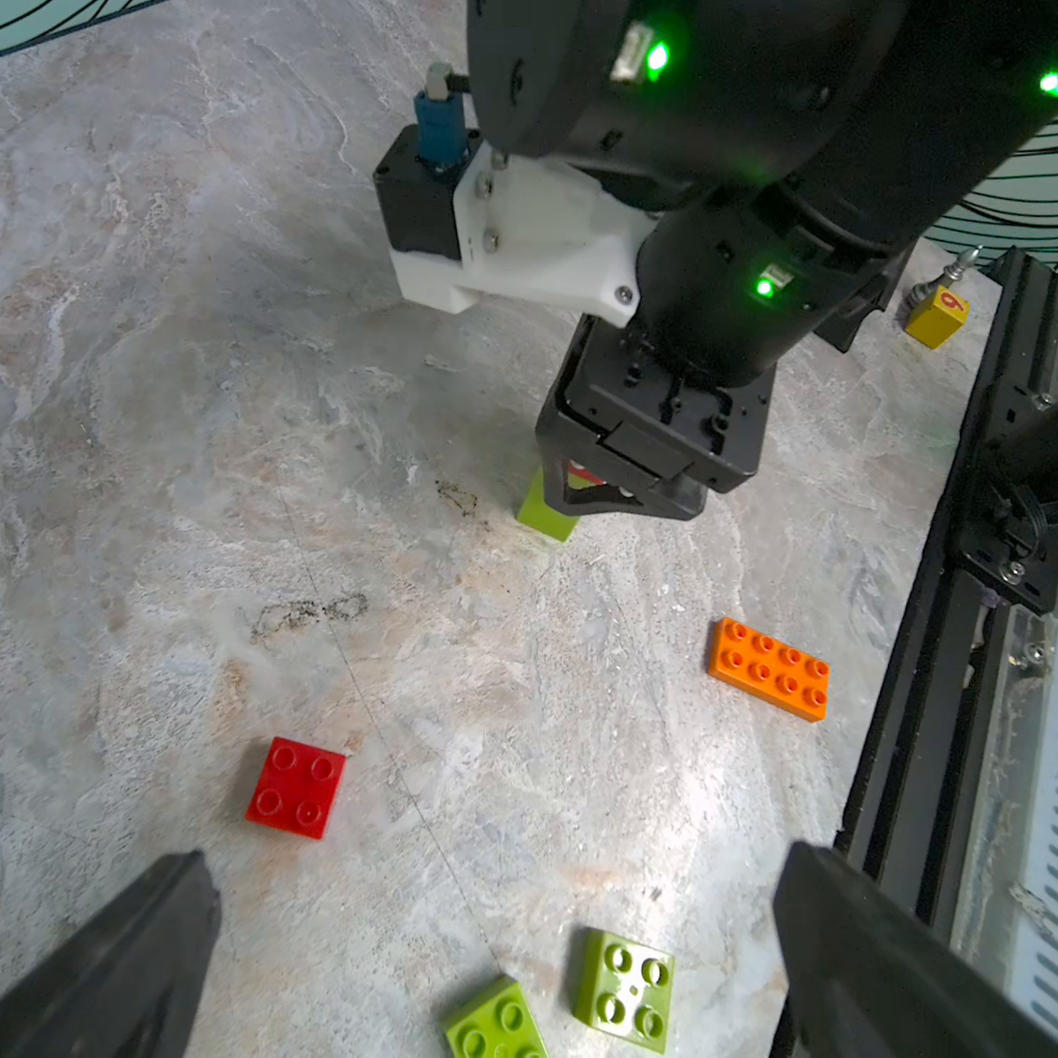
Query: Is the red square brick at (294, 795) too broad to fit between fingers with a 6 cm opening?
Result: no
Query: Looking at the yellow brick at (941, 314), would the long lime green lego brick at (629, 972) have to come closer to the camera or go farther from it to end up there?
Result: farther
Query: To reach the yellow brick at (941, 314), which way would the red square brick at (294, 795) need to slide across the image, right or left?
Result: right
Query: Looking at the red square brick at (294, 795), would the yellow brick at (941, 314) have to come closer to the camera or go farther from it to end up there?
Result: closer
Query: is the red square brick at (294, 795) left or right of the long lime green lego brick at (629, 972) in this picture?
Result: left
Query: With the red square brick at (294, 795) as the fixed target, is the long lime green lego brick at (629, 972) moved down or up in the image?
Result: up
